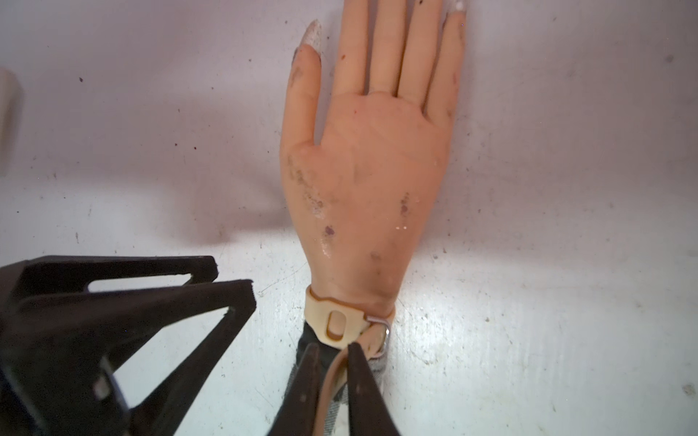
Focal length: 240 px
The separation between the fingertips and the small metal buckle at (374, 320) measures 0.036 m.
